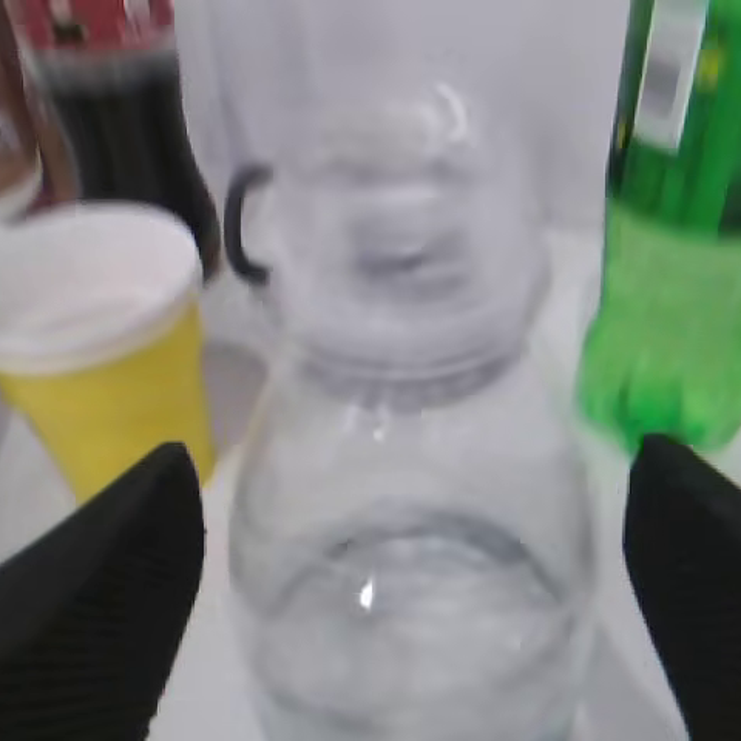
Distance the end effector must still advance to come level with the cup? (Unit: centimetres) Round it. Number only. 7
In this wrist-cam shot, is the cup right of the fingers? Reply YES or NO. NO.
